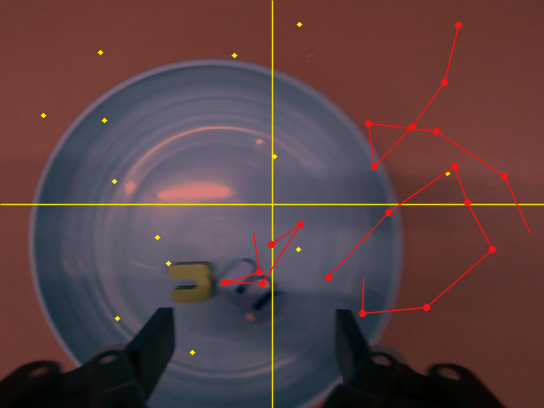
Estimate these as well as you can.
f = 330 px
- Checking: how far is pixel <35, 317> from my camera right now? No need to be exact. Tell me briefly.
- Along the camera's viewing axis, pixel <35, 317> is 206 mm out.
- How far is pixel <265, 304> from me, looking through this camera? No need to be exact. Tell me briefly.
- Pixel <265, 304> appears at a camera distance of 189 mm.
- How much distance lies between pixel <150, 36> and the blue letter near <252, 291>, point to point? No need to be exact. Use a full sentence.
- Between pixel <150, 36> and the blue letter near <252, 291>, the distance is 161 mm.
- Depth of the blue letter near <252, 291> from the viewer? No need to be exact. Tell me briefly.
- The depth at the blue letter near <252, 291> is 190 mm.
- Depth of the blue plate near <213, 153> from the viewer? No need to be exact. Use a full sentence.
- In this image, the depth of the blue plate near <213, 153> is roughly 189 mm.
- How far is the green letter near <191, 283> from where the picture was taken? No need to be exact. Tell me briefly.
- The depth at the green letter near <191, 283> is 195 mm.
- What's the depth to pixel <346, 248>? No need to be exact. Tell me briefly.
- The camera's distance to pixel <346, 248> comes out to 185 mm.
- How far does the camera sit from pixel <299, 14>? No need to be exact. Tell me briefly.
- The depth of pixel <299, 14> is 188 mm.
